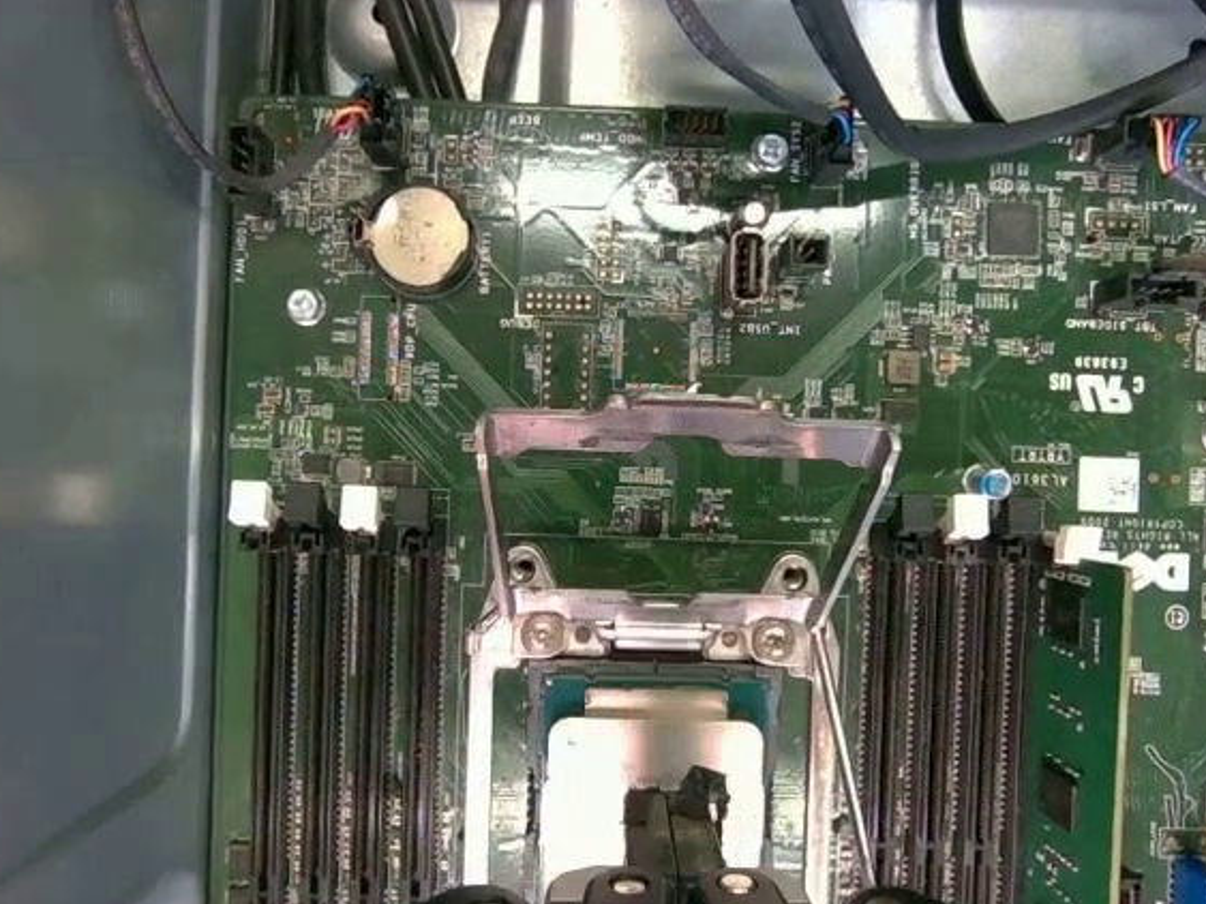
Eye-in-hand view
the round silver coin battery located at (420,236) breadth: 2.4 cm
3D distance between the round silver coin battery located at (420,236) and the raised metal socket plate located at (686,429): 6.6 cm
